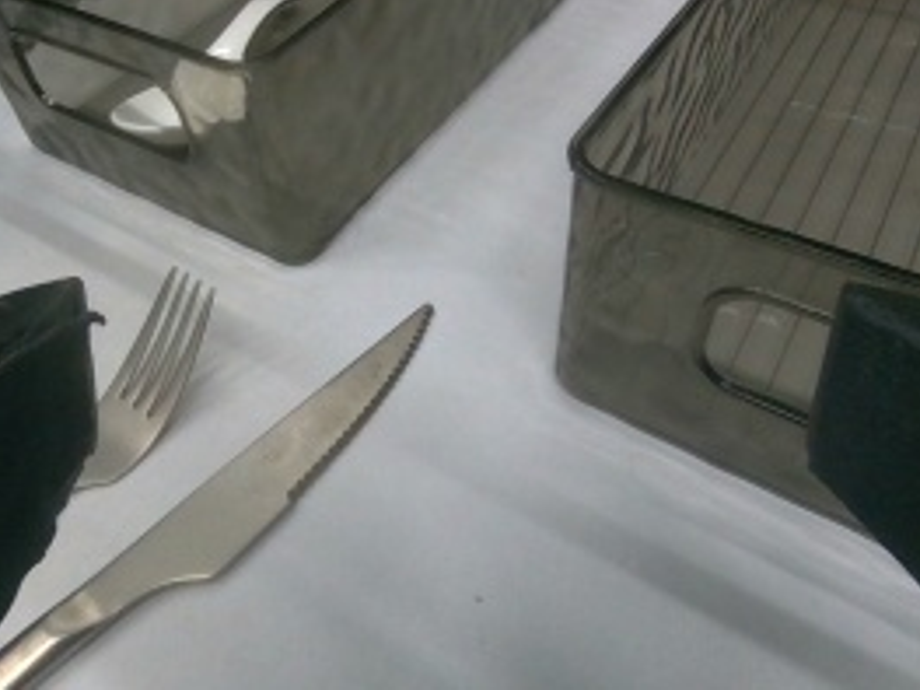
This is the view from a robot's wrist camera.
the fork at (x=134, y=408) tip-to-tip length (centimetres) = 6.1
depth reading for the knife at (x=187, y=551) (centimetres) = 18.4
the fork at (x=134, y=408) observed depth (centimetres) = 21.2
